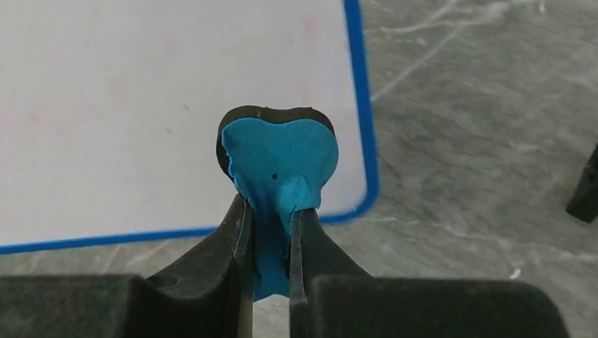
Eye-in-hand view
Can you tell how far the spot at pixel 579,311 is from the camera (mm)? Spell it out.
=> two hundred fifty-eight millimetres
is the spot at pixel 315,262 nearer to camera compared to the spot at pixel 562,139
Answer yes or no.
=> yes
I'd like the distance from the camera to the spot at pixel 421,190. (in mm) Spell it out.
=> two hundred ninety-three millimetres
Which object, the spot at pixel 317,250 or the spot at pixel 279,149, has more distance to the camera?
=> the spot at pixel 279,149
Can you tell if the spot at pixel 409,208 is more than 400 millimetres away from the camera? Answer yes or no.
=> no
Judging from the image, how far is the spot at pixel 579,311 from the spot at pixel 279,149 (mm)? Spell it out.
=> two hundred forty-five millimetres
